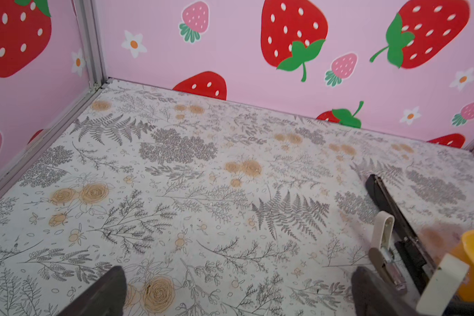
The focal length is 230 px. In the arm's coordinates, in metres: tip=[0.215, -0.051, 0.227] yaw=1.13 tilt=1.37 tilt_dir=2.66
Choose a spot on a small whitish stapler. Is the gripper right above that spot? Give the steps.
Small whitish stapler: at (381, 259)
Where the gripper would land: below the picture
Gap right in the picture: about 0.271 m
Gap up in the picture: about 0.134 m
Picture right, in the arm's axes = (cos(yaw), sin(yaw)) = (cos(1.13), sin(1.13)) = (0.427, 0.904)
Picture up, in the arm's axes = (-sin(yaw), cos(yaw)) = (-0.904, 0.427)
Move = gap right * picture right + gap up * picture up = 0.271 * (0.427, 0.904) + 0.134 * (-0.904, 0.427) = (-0.005, 0.302) m
New position = tip + move = (0.215, -0.051) + (-0.005, 0.302) = (0.210, 0.251) m
Distance to move = sqrt((-0.005)^2 + 0.302^2) = 0.302 m
Lined up (within 0.02 m)? 0.302 >= 0.02, so no
